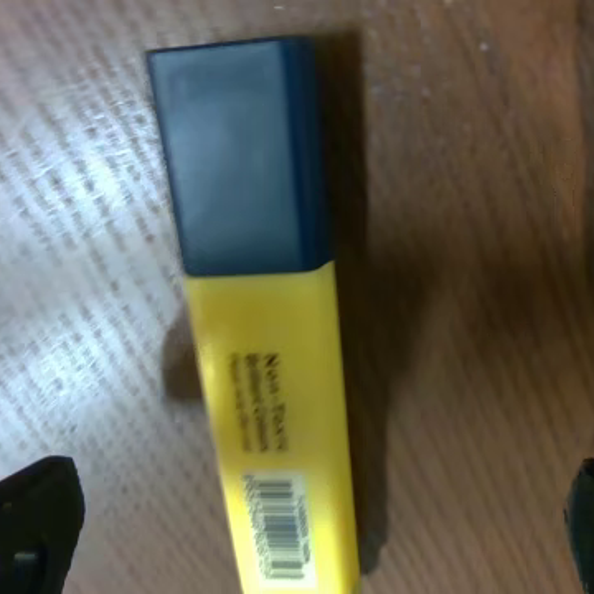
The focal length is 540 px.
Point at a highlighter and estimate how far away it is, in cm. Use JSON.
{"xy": [236, 106], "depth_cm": 7.4}
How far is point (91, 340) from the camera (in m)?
0.109
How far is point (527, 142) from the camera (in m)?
0.088
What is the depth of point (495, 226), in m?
0.094
